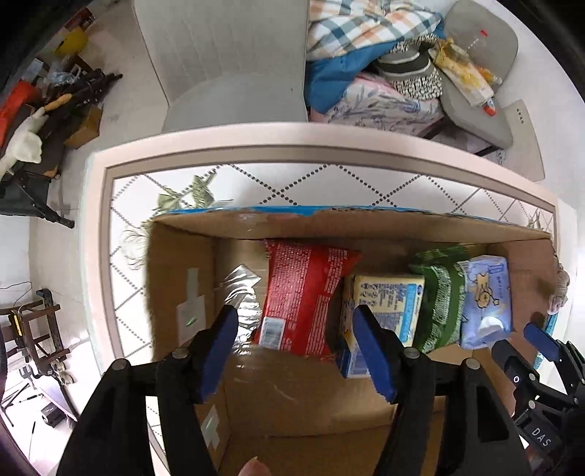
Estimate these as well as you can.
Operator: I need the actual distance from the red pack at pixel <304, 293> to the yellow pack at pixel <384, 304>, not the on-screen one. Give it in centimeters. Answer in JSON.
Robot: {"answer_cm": 6.4}
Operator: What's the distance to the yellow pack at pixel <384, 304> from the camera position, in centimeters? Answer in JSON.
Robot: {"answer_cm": 16.1}
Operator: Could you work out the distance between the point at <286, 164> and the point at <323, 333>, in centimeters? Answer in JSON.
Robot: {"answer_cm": 15.5}
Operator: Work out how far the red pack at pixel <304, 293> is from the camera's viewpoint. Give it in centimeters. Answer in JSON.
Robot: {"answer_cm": 17.0}
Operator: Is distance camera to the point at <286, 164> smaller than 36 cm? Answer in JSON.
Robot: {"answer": true}
